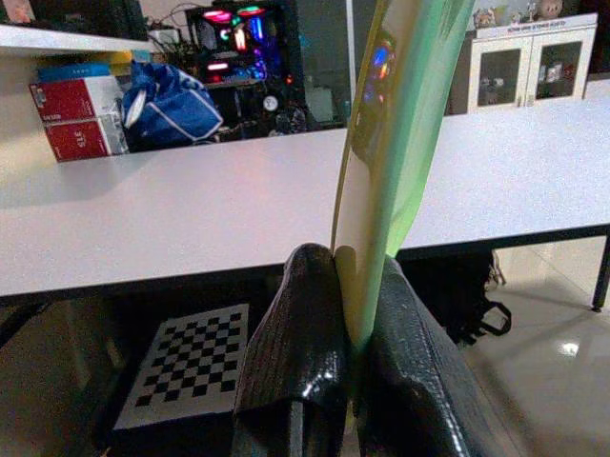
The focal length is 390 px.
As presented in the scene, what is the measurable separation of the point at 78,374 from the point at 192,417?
418 mm

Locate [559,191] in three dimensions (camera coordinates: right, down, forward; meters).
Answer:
(0.302, -0.046, 0.464)

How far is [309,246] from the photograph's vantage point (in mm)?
81

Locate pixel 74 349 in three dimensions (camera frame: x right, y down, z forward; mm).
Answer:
(-600, 309, 989)

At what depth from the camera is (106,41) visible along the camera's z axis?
1.01 meters

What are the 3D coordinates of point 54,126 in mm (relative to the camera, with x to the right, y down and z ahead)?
(-656, -269, 995)

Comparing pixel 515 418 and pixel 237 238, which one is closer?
pixel 237 238

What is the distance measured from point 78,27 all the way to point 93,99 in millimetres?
267

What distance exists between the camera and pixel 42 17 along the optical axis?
1.09 m

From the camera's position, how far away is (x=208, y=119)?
1.09 m

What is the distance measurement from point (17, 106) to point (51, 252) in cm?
66.9

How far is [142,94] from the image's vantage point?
1.04 metres

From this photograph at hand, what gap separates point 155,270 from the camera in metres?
0.40

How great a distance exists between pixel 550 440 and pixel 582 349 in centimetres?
31.5

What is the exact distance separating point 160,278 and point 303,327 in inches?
14.06

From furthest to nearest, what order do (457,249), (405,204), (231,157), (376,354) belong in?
(231,157) > (457,249) > (405,204) > (376,354)

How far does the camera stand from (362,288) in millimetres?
65

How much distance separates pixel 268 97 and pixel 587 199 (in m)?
1.00

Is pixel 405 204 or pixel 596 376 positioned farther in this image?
pixel 596 376

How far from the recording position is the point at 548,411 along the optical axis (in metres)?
0.90

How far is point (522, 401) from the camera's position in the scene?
0.93 meters

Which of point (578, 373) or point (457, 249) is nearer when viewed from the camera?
point (457, 249)

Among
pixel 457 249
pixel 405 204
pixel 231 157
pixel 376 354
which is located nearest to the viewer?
pixel 376 354
